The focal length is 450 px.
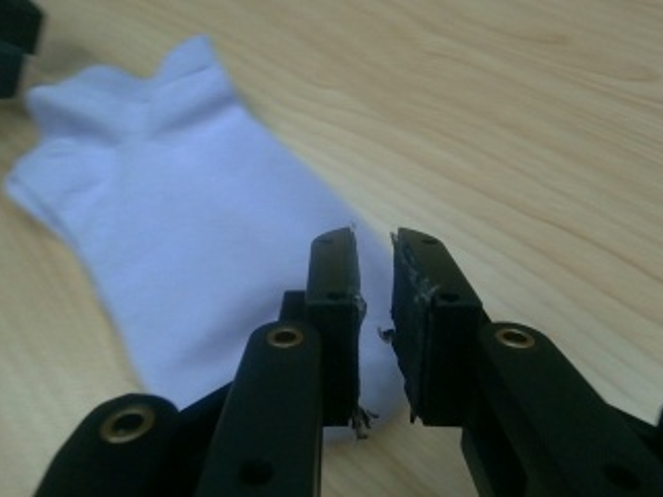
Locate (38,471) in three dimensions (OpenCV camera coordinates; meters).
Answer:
(-0.087, 0.066, 0.131)

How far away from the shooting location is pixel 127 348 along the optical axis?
146 mm

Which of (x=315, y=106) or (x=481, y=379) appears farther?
(x=315, y=106)

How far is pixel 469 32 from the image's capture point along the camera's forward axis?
0.221 m

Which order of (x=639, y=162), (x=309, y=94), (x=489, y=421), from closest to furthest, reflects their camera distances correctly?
1. (x=489, y=421)
2. (x=639, y=162)
3. (x=309, y=94)

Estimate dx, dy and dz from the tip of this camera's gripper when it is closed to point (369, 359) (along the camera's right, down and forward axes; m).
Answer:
(0.002, 0.022, 0.011)

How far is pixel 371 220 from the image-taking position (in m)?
0.168

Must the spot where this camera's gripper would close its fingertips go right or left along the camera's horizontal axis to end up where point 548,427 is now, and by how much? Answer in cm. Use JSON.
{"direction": "right", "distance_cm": 1.7}

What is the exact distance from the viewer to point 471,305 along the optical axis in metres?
0.072

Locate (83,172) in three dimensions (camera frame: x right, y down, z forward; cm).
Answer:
(-10.1, -3.1, 18.3)

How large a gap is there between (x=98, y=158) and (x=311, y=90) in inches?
3.83

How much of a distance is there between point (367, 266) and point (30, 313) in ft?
0.397

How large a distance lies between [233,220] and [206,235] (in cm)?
1.1

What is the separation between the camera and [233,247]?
0.154 meters

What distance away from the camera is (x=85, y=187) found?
0.590 feet

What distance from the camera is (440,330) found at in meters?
0.073

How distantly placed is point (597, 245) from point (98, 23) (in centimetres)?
27.2

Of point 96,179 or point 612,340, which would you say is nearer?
point 612,340

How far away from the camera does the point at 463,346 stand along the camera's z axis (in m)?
0.074

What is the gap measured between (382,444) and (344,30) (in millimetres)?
196

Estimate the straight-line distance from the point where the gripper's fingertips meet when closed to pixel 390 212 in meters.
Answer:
0.063

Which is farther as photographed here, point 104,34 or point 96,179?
point 104,34

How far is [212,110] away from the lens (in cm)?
18.9

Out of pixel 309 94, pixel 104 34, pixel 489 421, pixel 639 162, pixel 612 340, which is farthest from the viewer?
pixel 104 34

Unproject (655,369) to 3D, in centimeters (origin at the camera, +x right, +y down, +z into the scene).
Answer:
(9.6, 3.6, 13.3)

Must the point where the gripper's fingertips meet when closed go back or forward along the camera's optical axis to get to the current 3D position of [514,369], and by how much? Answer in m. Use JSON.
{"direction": "back", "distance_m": 0.049}

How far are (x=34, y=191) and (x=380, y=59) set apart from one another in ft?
0.535
